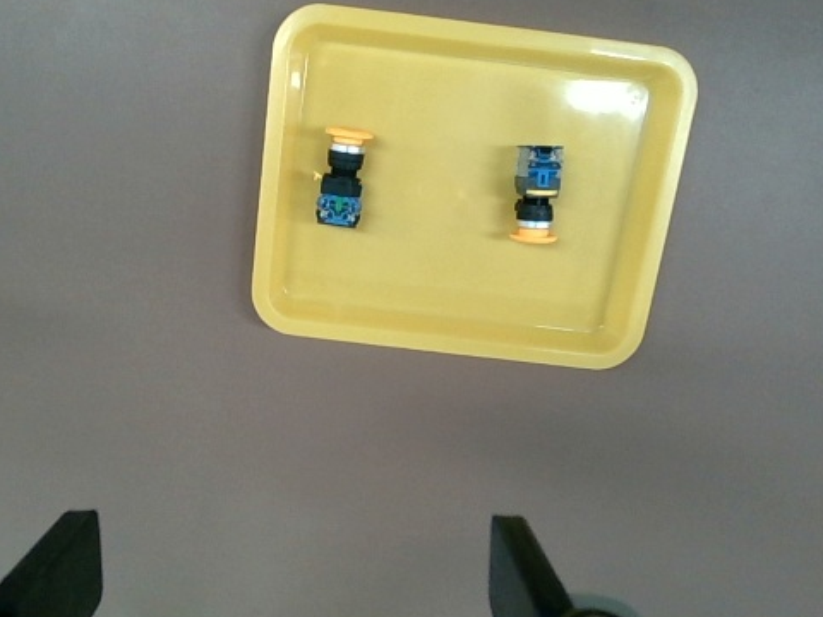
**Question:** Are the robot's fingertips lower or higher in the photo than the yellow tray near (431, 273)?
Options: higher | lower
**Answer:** lower

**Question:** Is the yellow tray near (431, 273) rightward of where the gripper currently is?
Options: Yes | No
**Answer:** Yes

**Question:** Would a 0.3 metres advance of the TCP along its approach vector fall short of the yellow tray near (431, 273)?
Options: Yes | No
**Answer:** Yes

